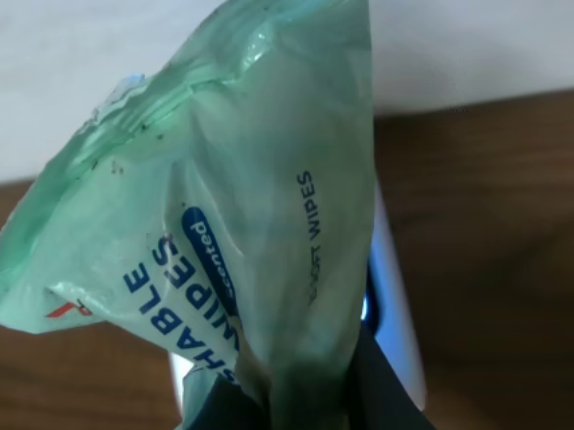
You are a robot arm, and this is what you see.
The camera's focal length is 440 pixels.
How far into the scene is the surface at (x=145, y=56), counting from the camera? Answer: About 0.214 m.
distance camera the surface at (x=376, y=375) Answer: About 0.070 m.
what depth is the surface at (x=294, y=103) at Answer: About 0.080 m.
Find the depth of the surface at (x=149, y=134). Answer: About 0.082 m.
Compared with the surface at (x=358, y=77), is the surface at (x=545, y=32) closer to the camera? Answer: No.
